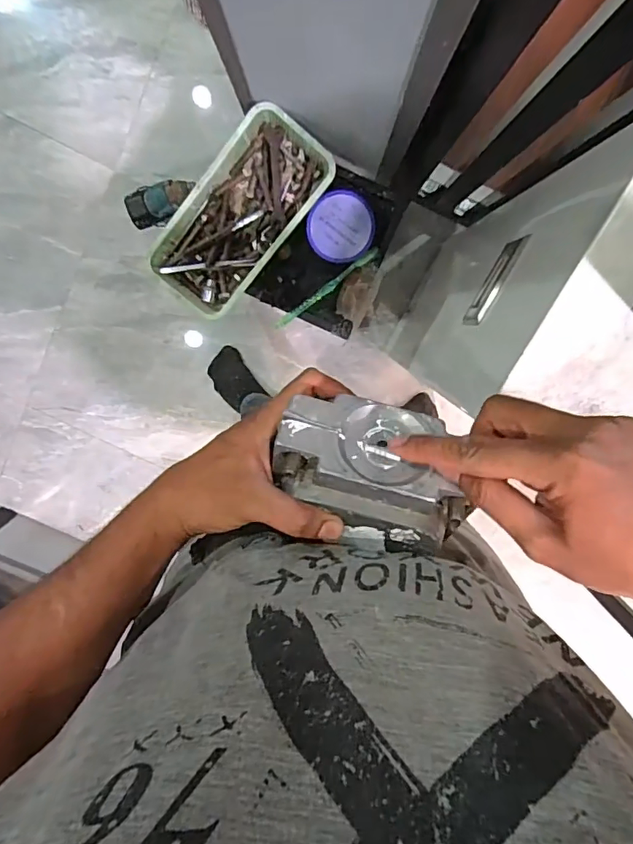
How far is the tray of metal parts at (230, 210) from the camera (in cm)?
72.7
